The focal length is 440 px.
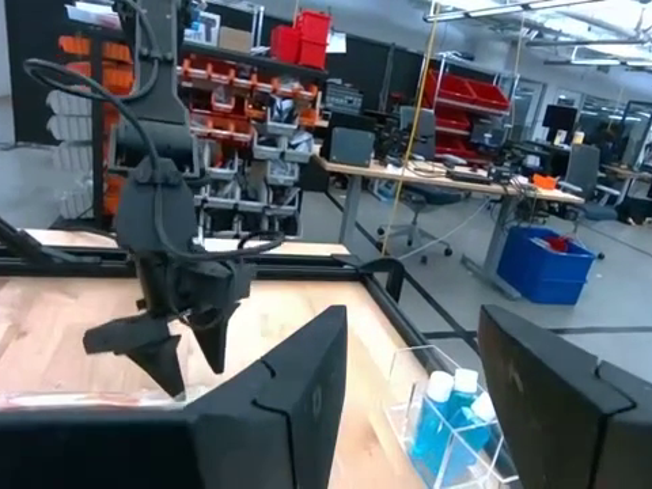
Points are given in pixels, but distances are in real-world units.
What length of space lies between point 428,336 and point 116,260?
1904mm

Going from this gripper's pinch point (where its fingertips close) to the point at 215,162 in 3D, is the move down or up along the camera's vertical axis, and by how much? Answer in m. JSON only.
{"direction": "up", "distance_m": 0.435}

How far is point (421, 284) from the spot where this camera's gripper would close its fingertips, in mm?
2962

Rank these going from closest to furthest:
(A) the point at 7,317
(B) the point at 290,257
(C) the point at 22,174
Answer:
1. (A) the point at 7,317
2. (B) the point at 290,257
3. (C) the point at 22,174

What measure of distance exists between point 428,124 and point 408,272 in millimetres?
1180

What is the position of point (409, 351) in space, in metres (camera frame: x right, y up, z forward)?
(0.122, -0.154, 0.624)

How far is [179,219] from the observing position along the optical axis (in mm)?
376

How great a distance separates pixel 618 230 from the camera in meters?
5.184

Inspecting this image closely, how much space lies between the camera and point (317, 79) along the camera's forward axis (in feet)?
7.501

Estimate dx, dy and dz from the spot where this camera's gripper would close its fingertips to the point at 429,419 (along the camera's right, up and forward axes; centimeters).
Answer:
(7.8, -14.8, 30.3)

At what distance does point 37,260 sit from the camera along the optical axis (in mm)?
670

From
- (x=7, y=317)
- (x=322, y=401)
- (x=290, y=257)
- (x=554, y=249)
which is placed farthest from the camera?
(x=554, y=249)

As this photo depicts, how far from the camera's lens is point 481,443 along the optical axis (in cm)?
40.8

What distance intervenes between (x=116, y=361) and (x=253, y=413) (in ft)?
1.733

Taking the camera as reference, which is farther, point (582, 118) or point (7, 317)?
point (582, 118)

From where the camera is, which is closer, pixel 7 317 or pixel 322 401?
pixel 322 401

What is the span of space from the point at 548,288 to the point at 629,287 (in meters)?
1.195

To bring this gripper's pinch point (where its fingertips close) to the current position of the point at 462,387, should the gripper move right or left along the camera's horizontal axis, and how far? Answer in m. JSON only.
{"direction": "right", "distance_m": 0.110}

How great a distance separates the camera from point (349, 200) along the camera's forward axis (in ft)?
9.280

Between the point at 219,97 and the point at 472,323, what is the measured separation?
6.114 feet

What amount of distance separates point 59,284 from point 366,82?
4.926 m

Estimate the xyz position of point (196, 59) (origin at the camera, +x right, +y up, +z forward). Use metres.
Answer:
(-0.608, 0.881, 2.150)

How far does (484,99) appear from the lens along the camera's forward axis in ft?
16.328

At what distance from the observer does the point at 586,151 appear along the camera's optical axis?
365.2cm

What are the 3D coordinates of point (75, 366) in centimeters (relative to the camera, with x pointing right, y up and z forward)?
(-27.4, -13.4, 50.8)

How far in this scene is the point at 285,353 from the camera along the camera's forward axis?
0.077 m

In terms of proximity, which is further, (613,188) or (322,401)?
(613,188)
